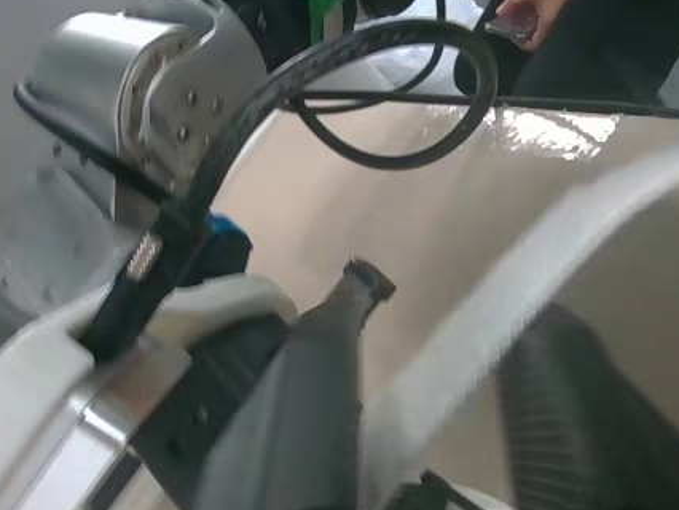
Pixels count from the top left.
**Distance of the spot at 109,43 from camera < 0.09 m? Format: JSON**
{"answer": false}

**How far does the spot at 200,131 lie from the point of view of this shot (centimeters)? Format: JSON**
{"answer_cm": 22.4}

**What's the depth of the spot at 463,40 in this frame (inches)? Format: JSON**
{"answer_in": 5.9}

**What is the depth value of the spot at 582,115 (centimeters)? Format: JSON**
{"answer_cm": 27.8}

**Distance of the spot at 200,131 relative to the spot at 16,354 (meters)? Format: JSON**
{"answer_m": 0.125}

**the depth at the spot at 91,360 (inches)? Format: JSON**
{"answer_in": 4.7}

